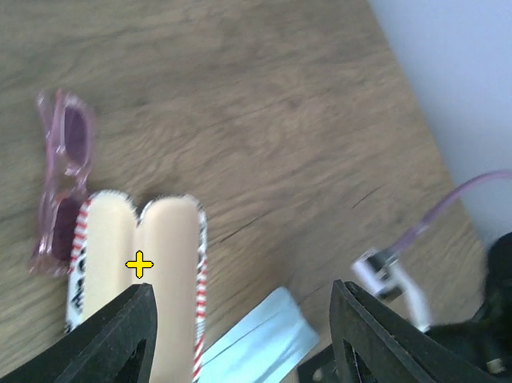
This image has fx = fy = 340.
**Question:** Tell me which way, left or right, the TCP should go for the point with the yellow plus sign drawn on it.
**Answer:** left

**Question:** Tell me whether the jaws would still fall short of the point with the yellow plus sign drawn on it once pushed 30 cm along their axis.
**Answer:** no

